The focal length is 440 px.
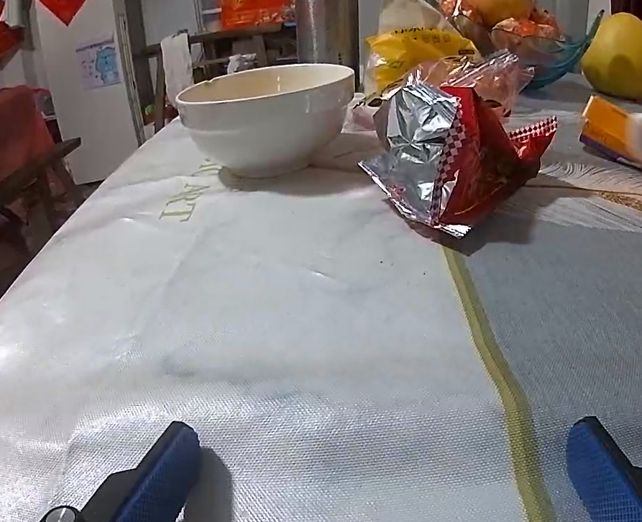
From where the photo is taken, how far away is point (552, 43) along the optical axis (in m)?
0.425

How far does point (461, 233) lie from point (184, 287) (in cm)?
12.3

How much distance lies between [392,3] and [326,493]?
1.482ft

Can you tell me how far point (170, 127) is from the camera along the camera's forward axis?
435mm

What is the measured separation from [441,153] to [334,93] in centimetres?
9.3

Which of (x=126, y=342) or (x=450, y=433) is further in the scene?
(x=126, y=342)

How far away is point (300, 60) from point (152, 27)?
228.1 centimetres

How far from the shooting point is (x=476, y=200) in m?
0.197

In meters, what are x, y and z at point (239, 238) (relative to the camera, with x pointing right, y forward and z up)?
(-0.040, 0.216, 0.011)

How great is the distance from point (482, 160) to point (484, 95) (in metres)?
0.039

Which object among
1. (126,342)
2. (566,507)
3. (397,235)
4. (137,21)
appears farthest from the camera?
(137,21)

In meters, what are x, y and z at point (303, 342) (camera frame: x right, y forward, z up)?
(-0.006, 0.151, -0.028)

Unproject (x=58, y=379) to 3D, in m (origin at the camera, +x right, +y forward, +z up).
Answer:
(-0.103, 0.145, -0.042)

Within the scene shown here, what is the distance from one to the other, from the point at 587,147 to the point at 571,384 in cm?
25.9

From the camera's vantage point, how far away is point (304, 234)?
0.700 ft

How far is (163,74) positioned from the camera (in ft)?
6.383

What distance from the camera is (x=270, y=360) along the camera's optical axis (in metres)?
0.144

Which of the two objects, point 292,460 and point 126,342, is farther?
point 126,342

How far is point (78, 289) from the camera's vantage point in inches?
7.69

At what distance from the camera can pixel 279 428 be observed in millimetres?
121

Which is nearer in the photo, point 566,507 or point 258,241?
point 566,507

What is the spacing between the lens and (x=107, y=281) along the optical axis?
19.8 centimetres

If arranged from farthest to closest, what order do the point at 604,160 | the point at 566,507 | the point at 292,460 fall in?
the point at 604,160 > the point at 292,460 > the point at 566,507
